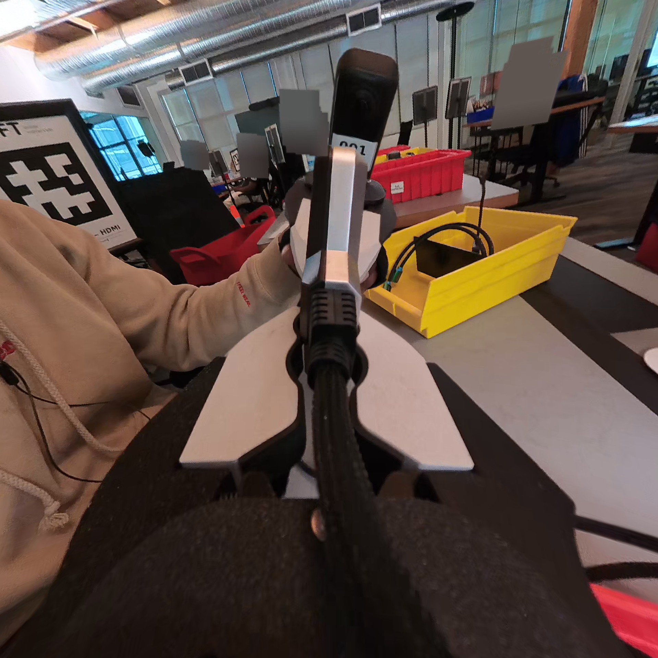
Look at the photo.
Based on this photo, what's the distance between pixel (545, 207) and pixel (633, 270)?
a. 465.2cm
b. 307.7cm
b
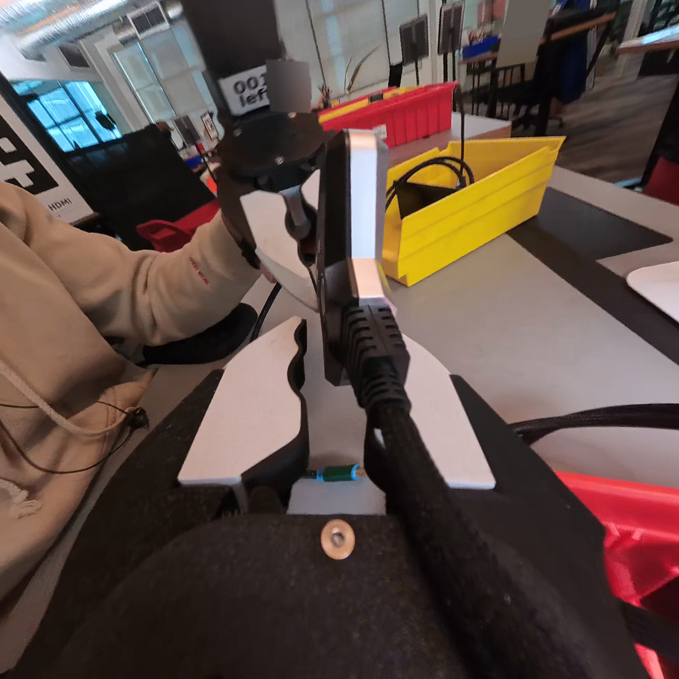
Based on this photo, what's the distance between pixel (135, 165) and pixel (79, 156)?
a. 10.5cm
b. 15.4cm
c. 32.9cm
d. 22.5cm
b
